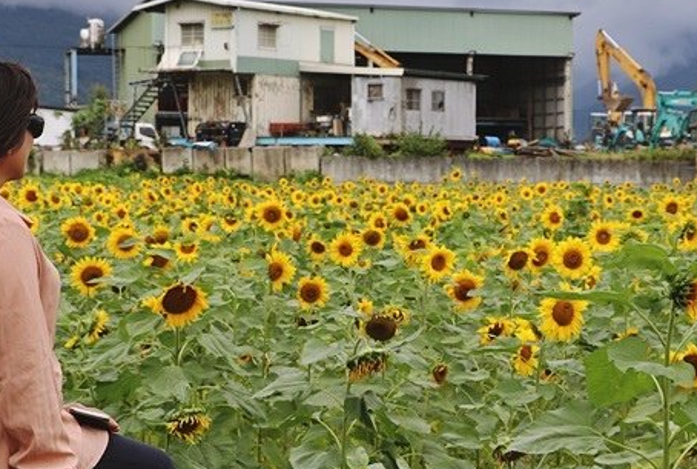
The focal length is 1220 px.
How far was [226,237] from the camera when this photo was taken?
20.7 feet

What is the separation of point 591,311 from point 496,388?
638 mm

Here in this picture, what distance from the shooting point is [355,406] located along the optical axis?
3129 mm

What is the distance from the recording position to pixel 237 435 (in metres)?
3.62

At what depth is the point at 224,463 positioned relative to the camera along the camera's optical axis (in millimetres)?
3452

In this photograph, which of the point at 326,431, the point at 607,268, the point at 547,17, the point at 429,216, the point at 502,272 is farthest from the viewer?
the point at 547,17

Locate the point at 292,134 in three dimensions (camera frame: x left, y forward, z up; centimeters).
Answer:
(150, 3270, 267)

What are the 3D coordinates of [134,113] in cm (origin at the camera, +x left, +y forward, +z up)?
(618, 3551, 351)

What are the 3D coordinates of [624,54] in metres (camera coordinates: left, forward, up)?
(-9.35, 41.03, 6.09)

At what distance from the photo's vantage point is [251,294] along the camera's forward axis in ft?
13.2

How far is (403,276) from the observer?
530 centimetres

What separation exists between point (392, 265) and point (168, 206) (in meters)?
3.21

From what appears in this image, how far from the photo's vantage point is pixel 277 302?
463 centimetres

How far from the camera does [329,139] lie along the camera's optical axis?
31.5 m

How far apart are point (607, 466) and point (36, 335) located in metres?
1.62

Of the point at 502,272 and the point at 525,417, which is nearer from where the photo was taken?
the point at 525,417

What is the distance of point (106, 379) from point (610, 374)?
1.49 metres

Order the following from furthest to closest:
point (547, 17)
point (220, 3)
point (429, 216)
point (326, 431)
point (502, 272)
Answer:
point (547, 17)
point (220, 3)
point (429, 216)
point (502, 272)
point (326, 431)

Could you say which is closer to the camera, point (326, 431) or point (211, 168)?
point (326, 431)

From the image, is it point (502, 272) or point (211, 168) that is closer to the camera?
point (502, 272)

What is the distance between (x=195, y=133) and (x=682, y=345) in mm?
30938

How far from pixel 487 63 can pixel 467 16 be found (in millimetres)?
2351

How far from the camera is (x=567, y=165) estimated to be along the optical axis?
21.7m
